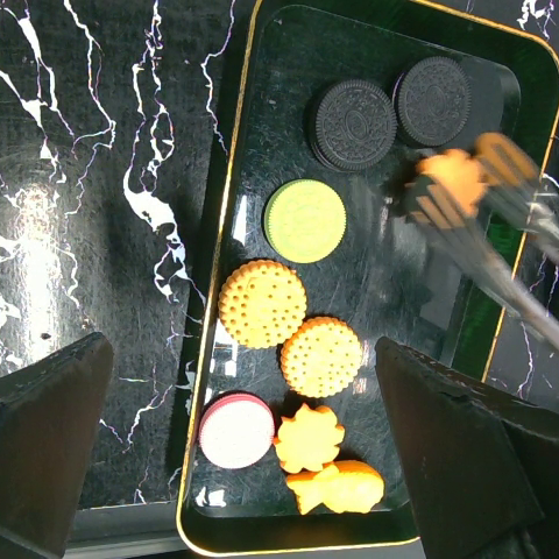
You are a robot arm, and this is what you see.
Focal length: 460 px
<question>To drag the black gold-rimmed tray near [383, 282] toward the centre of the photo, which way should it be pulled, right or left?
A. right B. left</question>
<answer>B.</answer>
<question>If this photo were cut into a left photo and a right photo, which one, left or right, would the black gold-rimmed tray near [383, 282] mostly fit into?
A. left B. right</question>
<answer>B.</answer>
